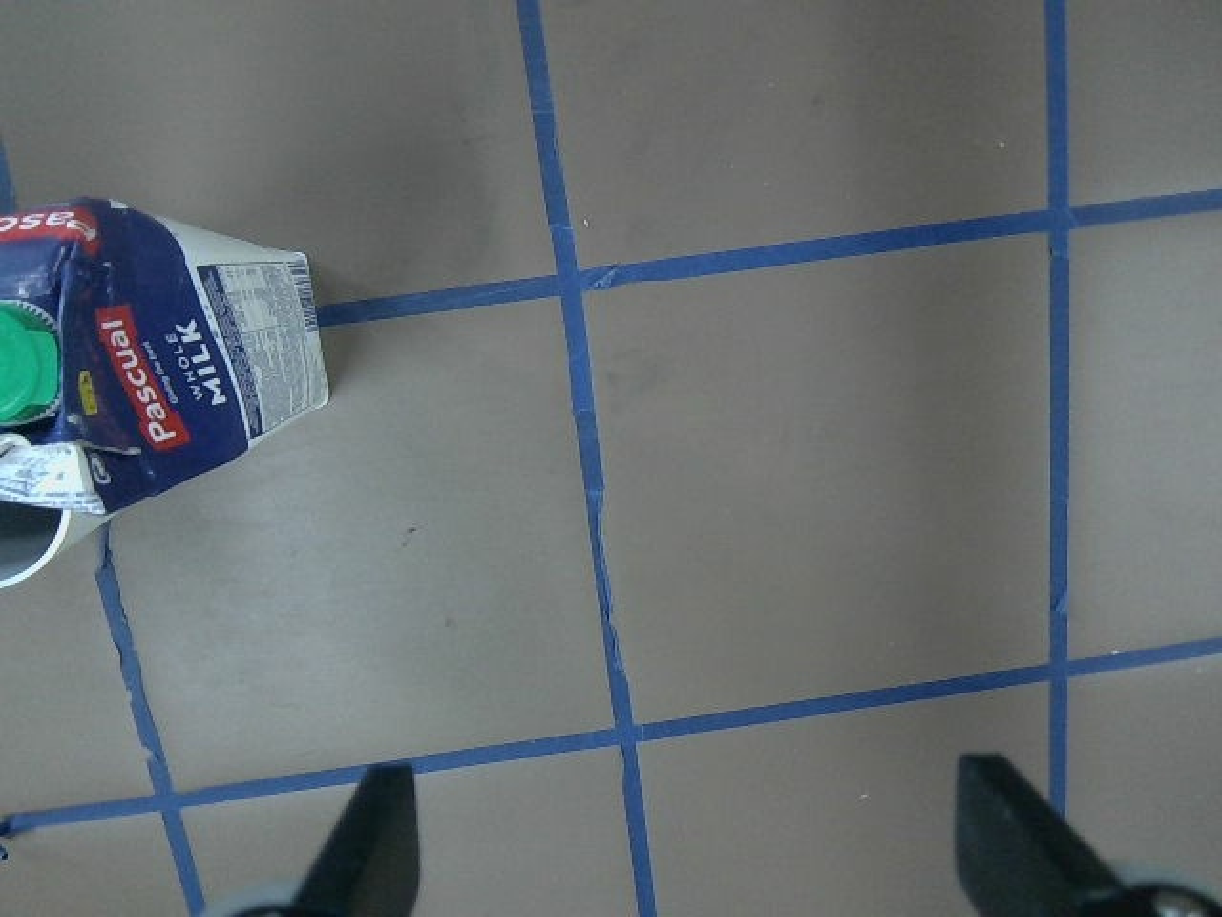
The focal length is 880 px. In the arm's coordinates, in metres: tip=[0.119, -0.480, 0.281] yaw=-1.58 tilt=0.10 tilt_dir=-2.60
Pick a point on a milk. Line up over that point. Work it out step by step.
Milk: pixel (163, 352)
Going straight down, the gripper lands at: (611, 477)
Offset right in the picture ≈ -0.149 m
Offset up in the picture ≈ 0.073 m
Picture right, in the arm's axes = (cos(yaw), sin(yaw)) = (cos(-1.58), sin(-1.58)) = (-0.009, -1.000)
Picture up, in the arm's axes = (-sin(yaw), cos(yaw)) = (1.000, -0.009)
Move = offset right × picture right + offset up × picture up = -0.149 × (-0.009, -1.000) + 0.073 × (1.000, -0.009) = (0.074, 0.148) m
New position = tip + move = (0.119, -0.480) + (0.074, 0.148) = (0.193, -0.332) m
Distance to move = √(0.074² + 0.148²) = 0.165 m
Lined up before the move (within 0.02 m)? 0.165 ≥ 0.02, so no
